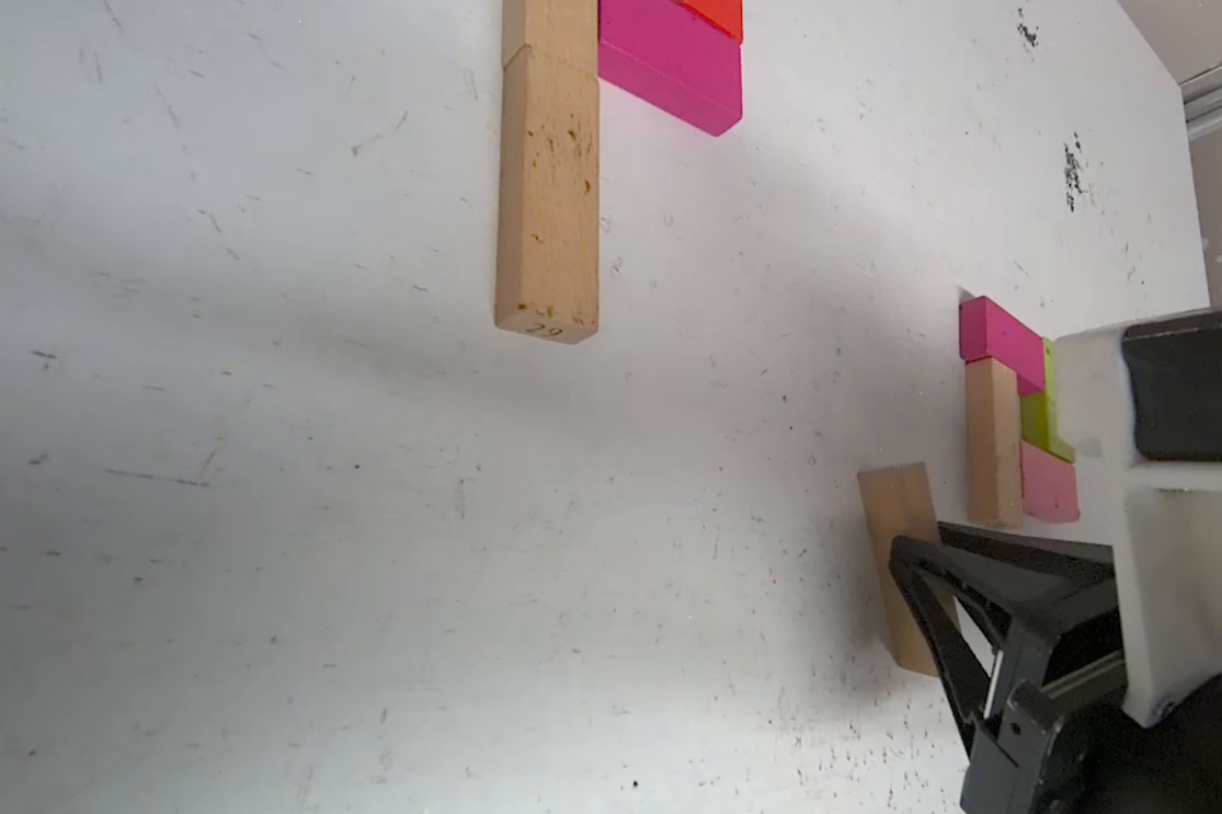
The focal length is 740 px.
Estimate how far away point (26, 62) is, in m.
0.145
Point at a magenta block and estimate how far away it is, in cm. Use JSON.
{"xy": [1049, 474], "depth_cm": 37.8}
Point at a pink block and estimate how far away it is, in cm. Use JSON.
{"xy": [670, 55], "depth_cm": 24.4}
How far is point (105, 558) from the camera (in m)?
0.141
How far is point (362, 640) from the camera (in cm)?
16.9
